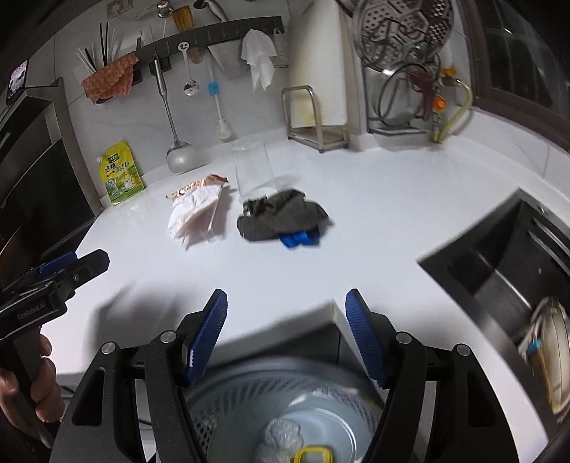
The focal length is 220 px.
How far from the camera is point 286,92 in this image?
0.532 meters

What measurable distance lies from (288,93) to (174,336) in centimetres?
66.5

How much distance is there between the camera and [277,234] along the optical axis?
246 millimetres

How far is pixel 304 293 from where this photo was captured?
0.193 meters

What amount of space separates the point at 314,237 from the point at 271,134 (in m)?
0.530

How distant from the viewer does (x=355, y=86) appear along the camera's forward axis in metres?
0.386

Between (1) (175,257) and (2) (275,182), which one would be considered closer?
(1) (175,257)

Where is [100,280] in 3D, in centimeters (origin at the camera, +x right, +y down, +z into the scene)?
(-29.8, 6.1, 25.3)

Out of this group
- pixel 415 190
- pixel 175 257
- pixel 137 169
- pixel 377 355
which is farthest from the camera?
pixel 137 169

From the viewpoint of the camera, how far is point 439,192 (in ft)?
0.946

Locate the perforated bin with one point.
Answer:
[249, 395]

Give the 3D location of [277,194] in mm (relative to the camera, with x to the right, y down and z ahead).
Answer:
(-10, -53, 239)

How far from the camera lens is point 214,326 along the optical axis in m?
0.096

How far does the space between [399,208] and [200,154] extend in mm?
574

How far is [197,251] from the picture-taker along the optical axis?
26.7cm

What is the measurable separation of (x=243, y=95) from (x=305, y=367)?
2.218ft

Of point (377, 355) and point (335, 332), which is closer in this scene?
point (377, 355)

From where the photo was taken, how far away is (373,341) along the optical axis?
0.076 meters
